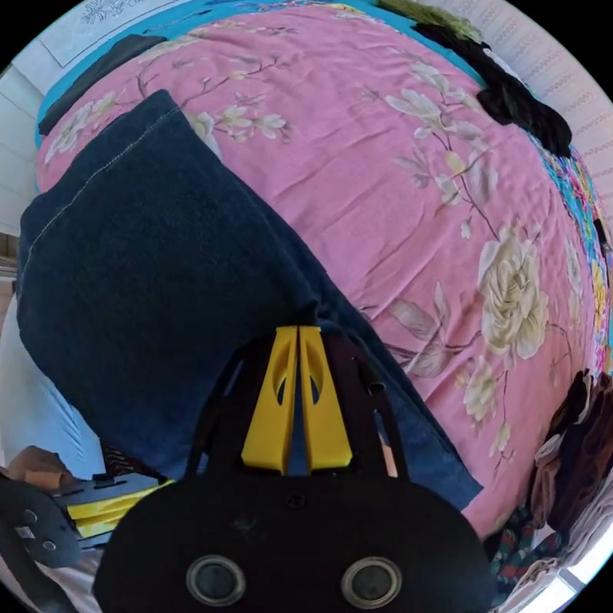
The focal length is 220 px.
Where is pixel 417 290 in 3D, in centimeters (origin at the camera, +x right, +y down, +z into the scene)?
(9.4, -1.5, 17.1)

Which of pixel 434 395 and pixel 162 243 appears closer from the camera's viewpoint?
pixel 162 243

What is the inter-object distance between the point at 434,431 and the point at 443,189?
240 mm

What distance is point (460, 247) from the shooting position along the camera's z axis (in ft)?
0.61

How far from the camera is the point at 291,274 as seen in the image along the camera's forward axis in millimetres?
146

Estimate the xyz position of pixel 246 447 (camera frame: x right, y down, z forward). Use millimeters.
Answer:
(-18, 43, 57)

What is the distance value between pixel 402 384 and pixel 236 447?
5.57 inches

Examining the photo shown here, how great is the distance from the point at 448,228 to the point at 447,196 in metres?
0.04

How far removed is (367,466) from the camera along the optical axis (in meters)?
0.05

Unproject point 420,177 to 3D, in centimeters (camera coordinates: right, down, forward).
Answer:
(11.6, -13.2, 18.4)

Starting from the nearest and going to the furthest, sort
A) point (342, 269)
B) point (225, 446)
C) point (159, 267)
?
point (225, 446), point (159, 267), point (342, 269)

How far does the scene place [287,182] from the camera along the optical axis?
0.524 feet

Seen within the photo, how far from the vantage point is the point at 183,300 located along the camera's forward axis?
5.16 inches

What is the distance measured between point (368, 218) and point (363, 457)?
16.8 centimetres

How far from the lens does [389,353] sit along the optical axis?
0.16 m

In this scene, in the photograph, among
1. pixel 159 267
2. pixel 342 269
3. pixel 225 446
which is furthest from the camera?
pixel 342 269

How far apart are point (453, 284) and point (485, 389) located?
11.8 cm

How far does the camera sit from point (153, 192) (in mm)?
131

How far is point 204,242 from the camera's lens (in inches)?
5.39

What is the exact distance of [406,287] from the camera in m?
0.17

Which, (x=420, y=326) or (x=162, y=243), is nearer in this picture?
(x=162, y=243)

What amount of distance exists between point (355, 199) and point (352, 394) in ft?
0.51

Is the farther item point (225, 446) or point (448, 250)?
point (448, 250)
